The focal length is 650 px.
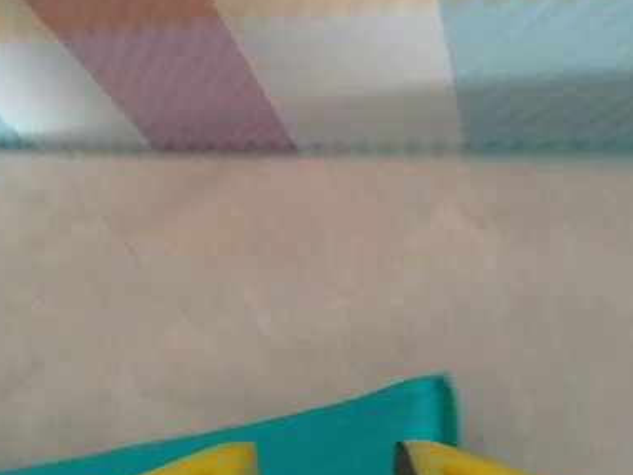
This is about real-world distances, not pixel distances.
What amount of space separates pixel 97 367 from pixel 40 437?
1.54 inches

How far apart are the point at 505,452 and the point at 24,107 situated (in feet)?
0.987

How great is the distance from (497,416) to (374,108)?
0.142m

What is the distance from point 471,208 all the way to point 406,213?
28mm

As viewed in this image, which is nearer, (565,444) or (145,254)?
(565,444)

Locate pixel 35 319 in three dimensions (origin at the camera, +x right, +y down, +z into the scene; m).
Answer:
(-0.141, 0.041, 0.326)

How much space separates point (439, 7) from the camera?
236mm

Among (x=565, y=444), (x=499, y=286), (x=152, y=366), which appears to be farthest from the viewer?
(x=152, y=366)

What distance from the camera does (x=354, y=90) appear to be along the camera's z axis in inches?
11.35

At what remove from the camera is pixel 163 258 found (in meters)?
0.319

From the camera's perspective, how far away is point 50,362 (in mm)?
312

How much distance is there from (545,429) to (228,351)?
13.3 centimetres

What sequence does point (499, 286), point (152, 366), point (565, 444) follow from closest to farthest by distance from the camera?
point (565, 444) < point (499, 286) < point (152, 366)

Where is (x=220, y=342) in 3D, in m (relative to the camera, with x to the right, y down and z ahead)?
(-0.043, 0.047, 0.289)

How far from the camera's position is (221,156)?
336mm

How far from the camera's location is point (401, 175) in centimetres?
29.8

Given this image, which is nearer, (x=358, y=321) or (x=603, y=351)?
(x=603, y=351)

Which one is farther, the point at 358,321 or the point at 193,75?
the point at 193,75

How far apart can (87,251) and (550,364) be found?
9.00 inches

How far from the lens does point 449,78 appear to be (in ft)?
0.883

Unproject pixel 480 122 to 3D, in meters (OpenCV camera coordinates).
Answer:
(0.073, -0.051, 0.290)

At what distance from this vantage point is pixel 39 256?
1.130 feet

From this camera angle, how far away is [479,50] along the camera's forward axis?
25.1 centimetres
